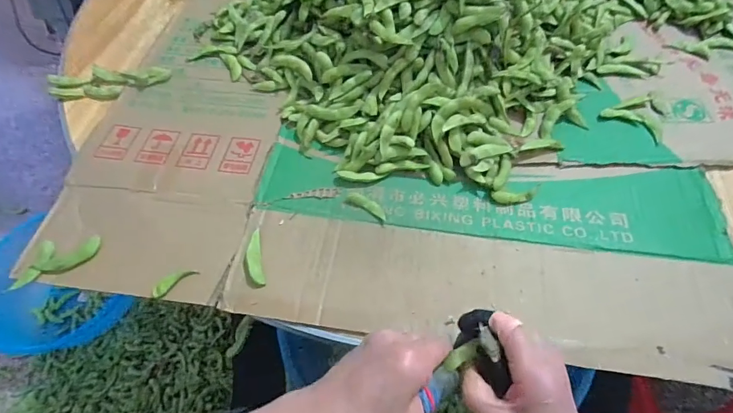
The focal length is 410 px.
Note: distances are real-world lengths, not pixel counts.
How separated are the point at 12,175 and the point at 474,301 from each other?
1.711 metres

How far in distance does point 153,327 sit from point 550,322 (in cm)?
104.9

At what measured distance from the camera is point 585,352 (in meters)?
0.366

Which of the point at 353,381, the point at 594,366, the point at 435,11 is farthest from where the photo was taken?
the point at 435,11

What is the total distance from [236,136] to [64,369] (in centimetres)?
100.3

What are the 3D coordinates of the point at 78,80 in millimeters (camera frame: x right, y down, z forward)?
(-398, -174, 565)

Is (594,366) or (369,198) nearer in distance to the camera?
(594,366)

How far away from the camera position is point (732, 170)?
18.07 inches

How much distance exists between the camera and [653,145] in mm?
481

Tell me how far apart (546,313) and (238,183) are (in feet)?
1.139

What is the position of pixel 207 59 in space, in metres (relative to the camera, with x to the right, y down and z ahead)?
(-0.224, -0.208, 0.577)

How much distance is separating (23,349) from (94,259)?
1.015 meters

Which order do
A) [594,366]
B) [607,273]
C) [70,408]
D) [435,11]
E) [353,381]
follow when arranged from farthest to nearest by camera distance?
[70,408], [435,11], [607,273], [594,366], [353,381]

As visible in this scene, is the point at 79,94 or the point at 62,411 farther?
the point at 62,411

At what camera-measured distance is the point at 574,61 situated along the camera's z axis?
1.709ft

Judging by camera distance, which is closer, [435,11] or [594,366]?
[594,366]

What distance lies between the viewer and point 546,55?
502 mm

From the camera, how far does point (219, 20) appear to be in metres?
0.600

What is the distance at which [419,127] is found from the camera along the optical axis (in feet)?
1.515

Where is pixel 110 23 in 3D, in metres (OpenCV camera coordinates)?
(-0.400, -0.286, 0.640)

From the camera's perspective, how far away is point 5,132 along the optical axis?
155.7 cm

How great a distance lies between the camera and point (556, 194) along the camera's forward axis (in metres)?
0.441

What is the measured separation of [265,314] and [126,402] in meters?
0.841
